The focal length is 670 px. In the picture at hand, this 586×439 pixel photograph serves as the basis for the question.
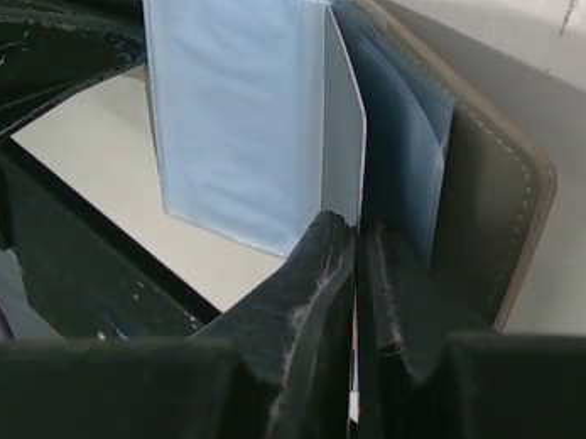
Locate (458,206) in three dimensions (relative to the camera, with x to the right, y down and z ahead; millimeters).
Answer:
(41, -3, 160)

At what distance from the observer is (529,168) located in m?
0.14

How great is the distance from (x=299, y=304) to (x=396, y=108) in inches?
2.43

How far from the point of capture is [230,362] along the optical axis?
3.6 cm

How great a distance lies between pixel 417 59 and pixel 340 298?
0.244ft

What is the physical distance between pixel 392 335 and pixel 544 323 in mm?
113

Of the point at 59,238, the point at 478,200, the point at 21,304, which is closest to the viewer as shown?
the point at 478,200

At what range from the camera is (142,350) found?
35mm

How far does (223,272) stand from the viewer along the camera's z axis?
277 millimetres

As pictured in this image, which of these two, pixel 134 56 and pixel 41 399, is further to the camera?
pixel 134 56

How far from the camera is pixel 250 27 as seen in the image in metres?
0.17

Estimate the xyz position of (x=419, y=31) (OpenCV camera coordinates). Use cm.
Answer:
(3.0, -4.5, 15.2)

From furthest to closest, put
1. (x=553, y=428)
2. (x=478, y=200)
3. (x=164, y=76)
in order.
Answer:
(x=164, y=76), (x=478, y=200), (x=553, y=428)

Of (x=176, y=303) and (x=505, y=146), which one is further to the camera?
(x=176, y=303)

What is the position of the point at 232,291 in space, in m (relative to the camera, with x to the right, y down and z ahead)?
(-0.024, 0.029, 0.281)

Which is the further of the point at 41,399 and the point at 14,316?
the point at 14,316

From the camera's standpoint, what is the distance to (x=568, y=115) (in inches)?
5.44

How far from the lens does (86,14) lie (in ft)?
0.65

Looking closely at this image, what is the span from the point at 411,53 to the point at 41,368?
12.9cm

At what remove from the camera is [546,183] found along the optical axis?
14.7 cm

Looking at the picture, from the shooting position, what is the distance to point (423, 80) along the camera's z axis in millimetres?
135

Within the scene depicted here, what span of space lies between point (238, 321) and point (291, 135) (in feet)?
0.36

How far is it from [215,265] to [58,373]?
24.7 cm
